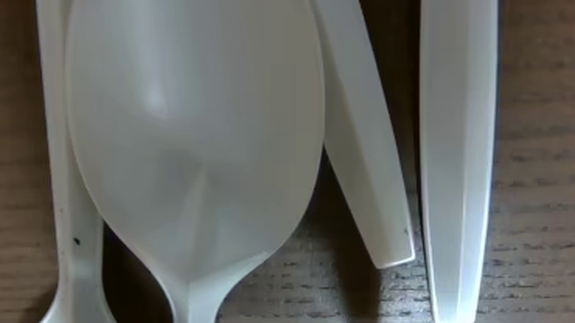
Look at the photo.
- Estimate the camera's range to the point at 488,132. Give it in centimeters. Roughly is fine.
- 8 cm.
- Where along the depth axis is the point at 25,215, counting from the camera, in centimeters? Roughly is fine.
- 9 cm.
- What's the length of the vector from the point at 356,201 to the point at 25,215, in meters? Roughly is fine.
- 0.06 m.
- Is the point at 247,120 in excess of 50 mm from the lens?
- Yes.
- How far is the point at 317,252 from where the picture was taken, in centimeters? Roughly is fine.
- 9 cm.
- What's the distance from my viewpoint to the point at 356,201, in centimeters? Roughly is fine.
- 9 cm.
